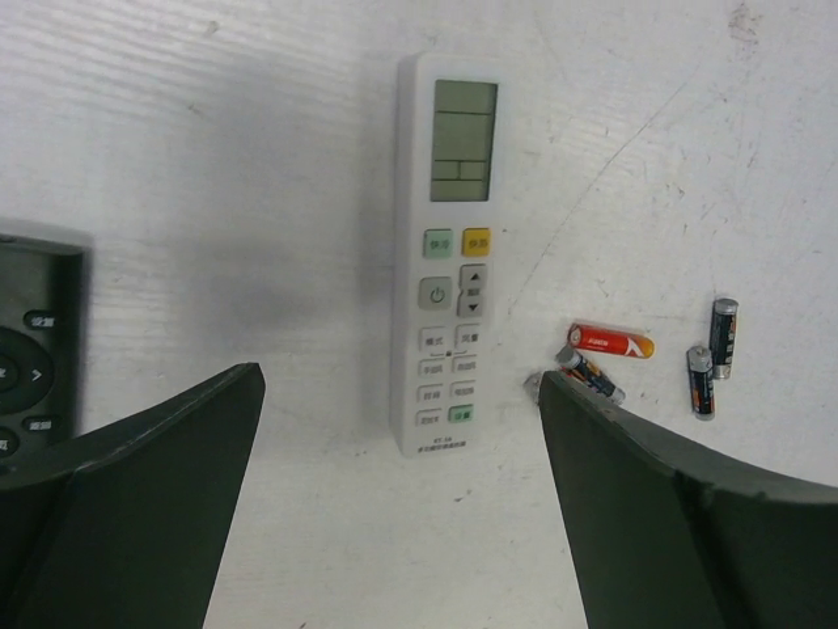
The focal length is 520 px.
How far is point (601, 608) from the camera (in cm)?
10.1
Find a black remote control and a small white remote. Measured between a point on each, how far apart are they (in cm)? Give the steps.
Black remote control: at (42, 271), depth: about 15.0 cm
Small white remote: at (452, 97), depth: about 16.2 cm
Gap in the image plane: about 13.4 cm
Depth gap = 16.2 - 15.0 = 1.2 cm
Total distance = sqrt(gap in the image plane^2 + depth gap^2) = sqrt(13.4^2 + 1.2^2) = 13.5 cm
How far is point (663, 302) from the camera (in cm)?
24.2
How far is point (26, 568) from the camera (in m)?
0.062
